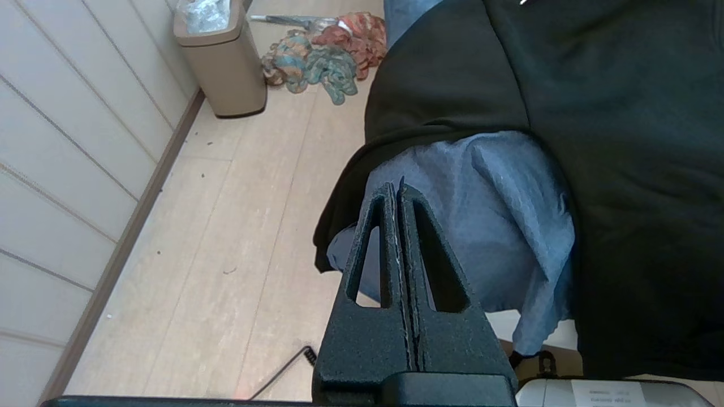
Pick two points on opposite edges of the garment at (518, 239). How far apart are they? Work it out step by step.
Real size ≈ 19.7 cm
Endpoints: (427, 146), (568, 290)
Size in pixels = √((568 − 427)² + (290 − 146)²) = 202 px
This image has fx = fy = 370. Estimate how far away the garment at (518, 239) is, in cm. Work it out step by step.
Distance from the camera = focal length × real size / size in pixels = 370 × 19.7 / 202 = 36.1 cm
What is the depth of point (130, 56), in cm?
92.4
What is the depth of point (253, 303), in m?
0.880
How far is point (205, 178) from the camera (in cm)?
109.7
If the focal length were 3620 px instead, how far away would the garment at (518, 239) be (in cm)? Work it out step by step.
Distance from the camera = focal length × real size / size in pixels = 3620 × 19.7 / 202 = 353.0 cm
